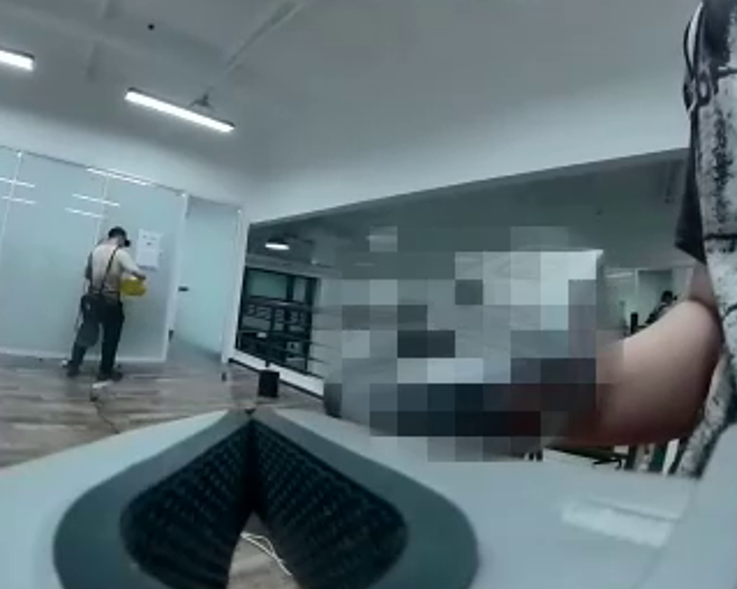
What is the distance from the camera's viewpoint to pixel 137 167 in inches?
141.92

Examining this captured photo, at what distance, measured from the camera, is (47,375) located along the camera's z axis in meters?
2.444

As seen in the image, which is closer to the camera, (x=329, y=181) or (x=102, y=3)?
(x=102, y=3)

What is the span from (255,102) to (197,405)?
3.739 metres

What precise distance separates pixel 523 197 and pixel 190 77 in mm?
4536

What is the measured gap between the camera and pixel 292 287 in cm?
566.9

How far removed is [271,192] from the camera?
480.7cm

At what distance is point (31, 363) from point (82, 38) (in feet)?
11.935

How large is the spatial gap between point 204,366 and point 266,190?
272.4 cm

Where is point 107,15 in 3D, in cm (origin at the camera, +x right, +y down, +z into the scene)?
(-245.5, -289.8, 218.1)

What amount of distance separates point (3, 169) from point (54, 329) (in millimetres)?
2025

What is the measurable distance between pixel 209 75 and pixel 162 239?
2223 mm

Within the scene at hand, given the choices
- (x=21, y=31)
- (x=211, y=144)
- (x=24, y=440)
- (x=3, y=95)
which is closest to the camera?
(x=24, y=440)

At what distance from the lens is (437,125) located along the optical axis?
3.259 meters

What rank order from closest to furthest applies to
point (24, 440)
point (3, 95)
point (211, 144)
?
point (24, 440), point (3, 95), point (211, 144)

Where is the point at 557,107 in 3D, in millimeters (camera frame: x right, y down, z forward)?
(1607, -1400, 2609)

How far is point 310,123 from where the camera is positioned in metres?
4.279

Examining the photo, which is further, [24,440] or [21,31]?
[21,31]

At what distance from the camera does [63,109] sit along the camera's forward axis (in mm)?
2728

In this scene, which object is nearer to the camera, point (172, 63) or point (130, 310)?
point (172, 63)

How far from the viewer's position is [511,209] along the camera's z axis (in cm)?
476.1

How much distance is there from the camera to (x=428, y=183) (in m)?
3.334

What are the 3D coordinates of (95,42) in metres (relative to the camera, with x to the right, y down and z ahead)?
(-2.788, -2.788, 2.400)
